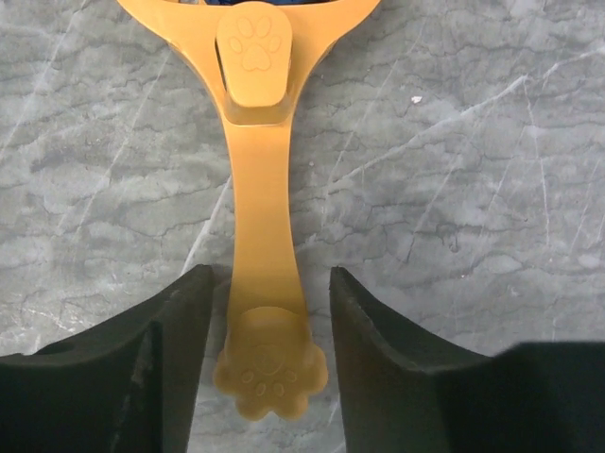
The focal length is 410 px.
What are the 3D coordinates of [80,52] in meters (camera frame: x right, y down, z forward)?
(-0.079, -0.062, 0.141)

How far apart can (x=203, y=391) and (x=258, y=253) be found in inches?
2.50

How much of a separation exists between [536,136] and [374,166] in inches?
2.72

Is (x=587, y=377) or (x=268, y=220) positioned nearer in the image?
(x=587, y=377)

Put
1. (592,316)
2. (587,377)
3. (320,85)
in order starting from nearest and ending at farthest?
(587,377) < (320,85) < (592,316)

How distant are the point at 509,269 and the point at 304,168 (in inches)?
3.73

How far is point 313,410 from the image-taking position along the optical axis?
0.164 metres

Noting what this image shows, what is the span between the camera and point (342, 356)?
11.0cm

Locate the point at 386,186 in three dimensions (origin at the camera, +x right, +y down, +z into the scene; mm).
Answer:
(32, -16, 162)

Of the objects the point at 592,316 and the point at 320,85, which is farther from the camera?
the point at 592,316

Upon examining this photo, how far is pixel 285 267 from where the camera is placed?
137mm

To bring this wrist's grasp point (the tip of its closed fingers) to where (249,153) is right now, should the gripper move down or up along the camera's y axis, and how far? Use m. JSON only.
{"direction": "up", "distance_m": 0.041}

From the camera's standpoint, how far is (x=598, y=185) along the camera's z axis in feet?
0.576

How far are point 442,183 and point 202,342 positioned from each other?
109 mm

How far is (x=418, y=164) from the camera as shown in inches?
6.41

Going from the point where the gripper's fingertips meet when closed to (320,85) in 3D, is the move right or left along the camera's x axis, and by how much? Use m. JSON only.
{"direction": "right", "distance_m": 0.019}

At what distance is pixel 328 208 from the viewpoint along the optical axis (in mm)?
159

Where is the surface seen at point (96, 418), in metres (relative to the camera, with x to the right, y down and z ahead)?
(-0.031, 0.029, 0.060)

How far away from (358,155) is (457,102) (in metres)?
0.045

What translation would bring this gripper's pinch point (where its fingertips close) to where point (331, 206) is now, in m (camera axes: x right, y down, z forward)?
(0.023, -0.026, 0.010)

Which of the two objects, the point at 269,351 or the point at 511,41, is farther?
the point at 511,41

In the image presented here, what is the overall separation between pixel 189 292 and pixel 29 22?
4.44 inches

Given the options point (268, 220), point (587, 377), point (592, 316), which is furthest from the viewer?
point (592, 316)

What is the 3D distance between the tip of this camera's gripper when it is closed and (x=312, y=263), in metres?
0.019

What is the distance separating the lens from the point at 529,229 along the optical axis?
17.2cm

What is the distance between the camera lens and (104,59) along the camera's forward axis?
14.2cm

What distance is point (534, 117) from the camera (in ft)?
0.554
